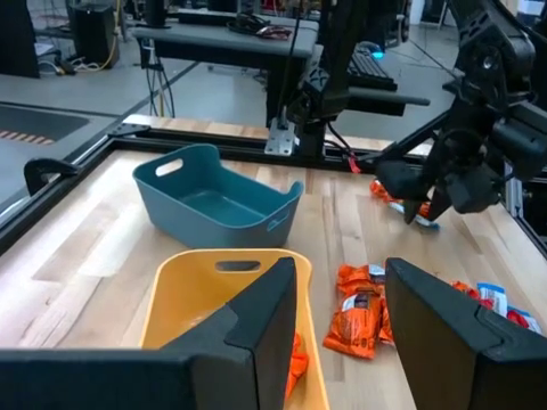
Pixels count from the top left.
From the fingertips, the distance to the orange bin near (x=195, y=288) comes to 298 millimetres.
